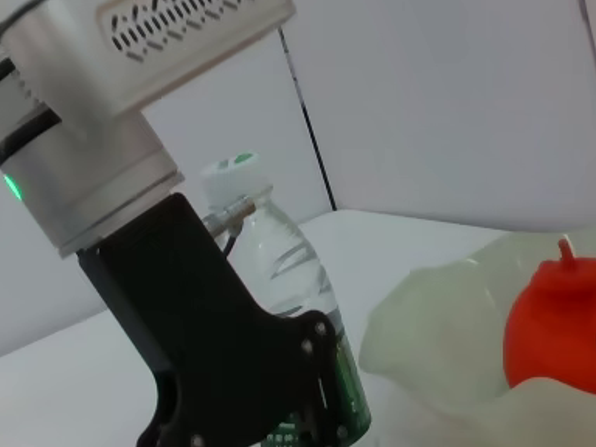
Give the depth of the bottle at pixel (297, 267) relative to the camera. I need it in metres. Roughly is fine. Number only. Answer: 0.46
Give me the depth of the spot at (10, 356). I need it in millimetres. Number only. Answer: 871
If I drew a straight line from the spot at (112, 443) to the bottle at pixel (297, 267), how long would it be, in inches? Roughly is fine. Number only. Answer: 10
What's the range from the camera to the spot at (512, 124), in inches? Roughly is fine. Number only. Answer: 30
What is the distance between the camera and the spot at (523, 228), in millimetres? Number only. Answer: 795
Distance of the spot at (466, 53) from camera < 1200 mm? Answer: Yes.
